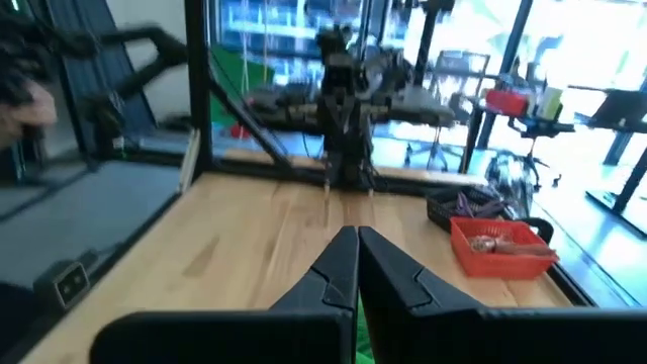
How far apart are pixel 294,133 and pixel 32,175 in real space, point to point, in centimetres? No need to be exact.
about 229 centimetres
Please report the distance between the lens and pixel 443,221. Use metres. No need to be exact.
about 0.68 metres
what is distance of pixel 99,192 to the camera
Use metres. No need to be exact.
about 2.17 metres
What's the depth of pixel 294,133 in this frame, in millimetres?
about 1122 millimetres
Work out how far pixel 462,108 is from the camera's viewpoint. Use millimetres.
about 3094 millimetres
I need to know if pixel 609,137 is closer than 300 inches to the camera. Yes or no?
yes
